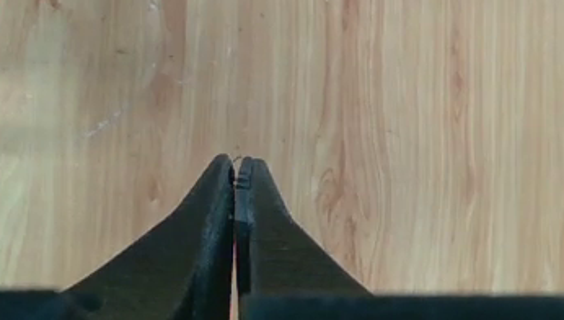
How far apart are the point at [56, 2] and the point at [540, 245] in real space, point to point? about 326mm
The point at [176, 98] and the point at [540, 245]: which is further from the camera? the point at [540, 245]
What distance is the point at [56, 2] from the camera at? about 332mm
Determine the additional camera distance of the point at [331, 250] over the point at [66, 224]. about 56mm
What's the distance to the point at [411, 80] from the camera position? about 411mm
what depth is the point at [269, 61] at about 376mm
